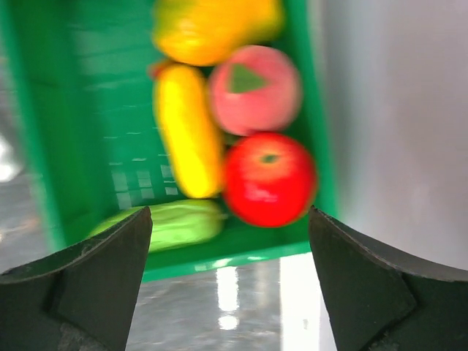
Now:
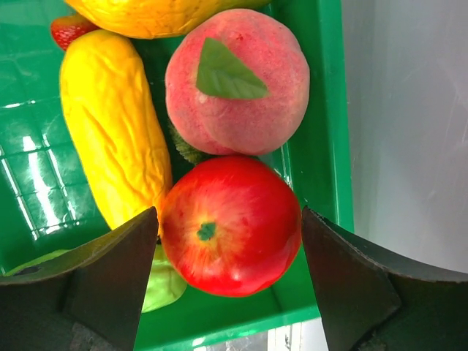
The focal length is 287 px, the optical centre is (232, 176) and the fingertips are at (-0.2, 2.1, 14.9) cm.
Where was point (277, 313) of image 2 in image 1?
[281, 245]
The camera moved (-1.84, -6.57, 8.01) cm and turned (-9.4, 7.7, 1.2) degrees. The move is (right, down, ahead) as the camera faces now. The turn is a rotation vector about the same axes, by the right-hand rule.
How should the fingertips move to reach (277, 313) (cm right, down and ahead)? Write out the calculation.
In image 1: (281, 245)
Lens distortion: small
Corrected for the turn = (281, 245) rotated by (9.4, -7.7, -1.2) degrees = (242, 195)
Disparity in y = 195 - 313 = -118 px
Pixels from centre = 195 - 176 = 19 px
Depth = (focal length · move down - pixels from centre · move ahead) / disparity = (287 · (-6.57) - 19 · 8.01) / (-118) = (-1885.59 - 152.19) / (-118) = -2037.78 / (-118) = 17.3 cm
Right of the camera = (x - centre x) · depth / focal length = (277 - 232) · 17.3 / 287 = 2.7 cm
Down from the camera = (y - centre y) · depth / focal length = (313 - 176) · 17.3 / 287 = 8.3 cm
Offset = (right, down, depth) - fingertips = (2.7, 8.3, 17.3) - (-0.2, 2.1, 14.9) = (2.9, 6.2, 2.4) cm
Would the fingertips close on that exact spot? no
